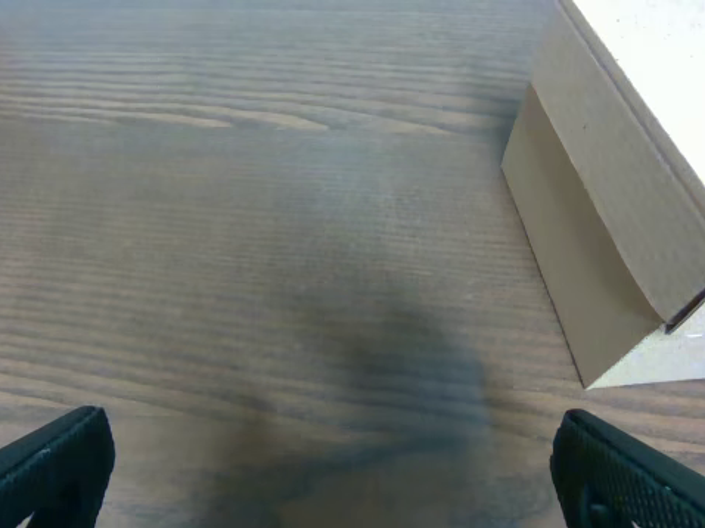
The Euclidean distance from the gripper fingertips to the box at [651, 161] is 128 mm.
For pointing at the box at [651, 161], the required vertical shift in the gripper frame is up.
